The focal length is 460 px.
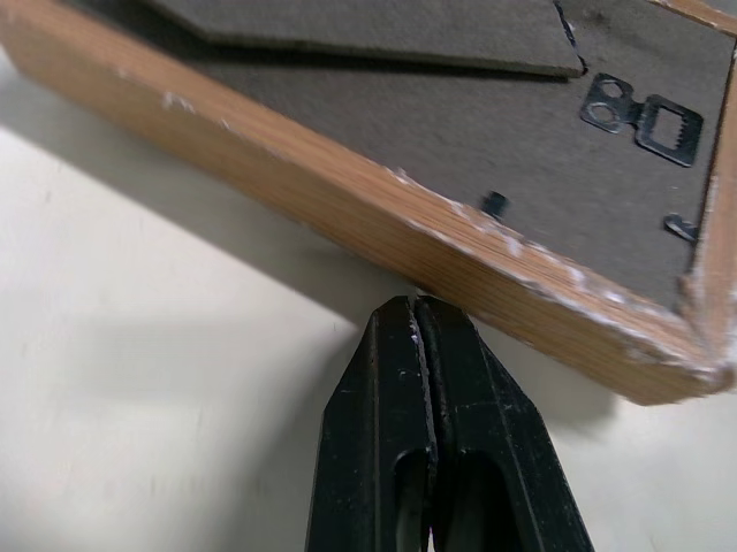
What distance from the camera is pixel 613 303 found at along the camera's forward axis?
7.9 cm

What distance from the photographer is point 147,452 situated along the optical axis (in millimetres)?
83

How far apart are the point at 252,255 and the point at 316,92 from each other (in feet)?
0.128

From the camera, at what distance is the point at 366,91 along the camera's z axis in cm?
10.1

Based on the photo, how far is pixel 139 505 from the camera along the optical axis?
0.257 feet

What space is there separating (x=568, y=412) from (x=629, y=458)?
0.056 feet

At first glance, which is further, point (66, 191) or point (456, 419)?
point (66, 191)

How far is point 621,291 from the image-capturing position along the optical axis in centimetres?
8.1

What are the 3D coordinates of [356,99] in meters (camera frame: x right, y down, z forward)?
(-0.003, -0.039, 0.099)

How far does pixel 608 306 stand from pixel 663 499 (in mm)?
49

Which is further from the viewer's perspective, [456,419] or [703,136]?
[703,136]

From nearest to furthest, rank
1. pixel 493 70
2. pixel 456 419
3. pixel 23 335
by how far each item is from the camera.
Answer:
pixel 456 419
pixel 23 335
pixel 493 70

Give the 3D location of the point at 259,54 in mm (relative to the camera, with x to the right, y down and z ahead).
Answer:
(-24, -49, 99)

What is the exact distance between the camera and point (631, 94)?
0.406 ft

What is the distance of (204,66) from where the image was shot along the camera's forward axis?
0.095 meters

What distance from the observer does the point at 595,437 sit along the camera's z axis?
99mm

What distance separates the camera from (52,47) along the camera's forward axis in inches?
3.63

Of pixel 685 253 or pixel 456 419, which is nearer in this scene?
pixel 456 419

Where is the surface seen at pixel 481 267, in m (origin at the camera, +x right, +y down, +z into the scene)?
(0.020, -0.002, 0.080)

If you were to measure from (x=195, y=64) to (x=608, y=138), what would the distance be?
0.322ft

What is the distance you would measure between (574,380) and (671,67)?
0.344ft

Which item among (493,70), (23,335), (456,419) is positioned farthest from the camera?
(493,70)

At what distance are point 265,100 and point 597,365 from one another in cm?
8.4
